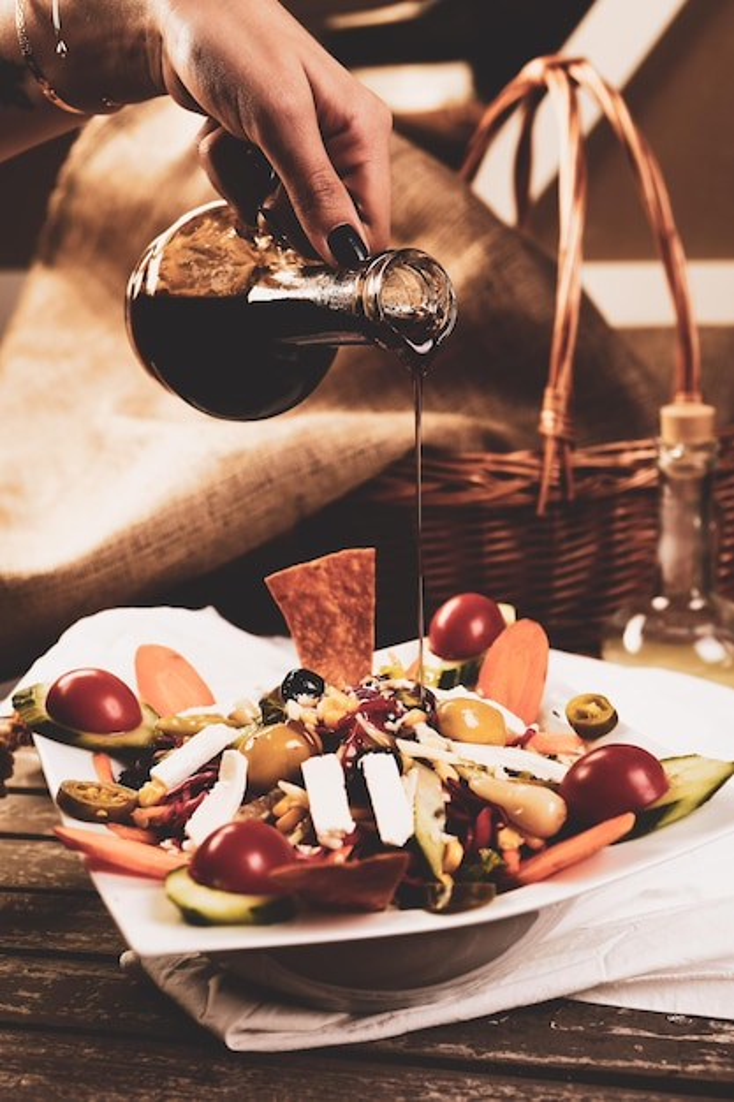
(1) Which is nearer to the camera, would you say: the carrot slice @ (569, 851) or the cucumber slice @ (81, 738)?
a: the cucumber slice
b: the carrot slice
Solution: b
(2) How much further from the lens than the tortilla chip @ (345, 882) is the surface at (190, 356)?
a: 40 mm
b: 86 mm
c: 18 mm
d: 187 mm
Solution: d
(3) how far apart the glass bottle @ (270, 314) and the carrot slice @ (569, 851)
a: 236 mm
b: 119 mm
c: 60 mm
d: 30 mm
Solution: a
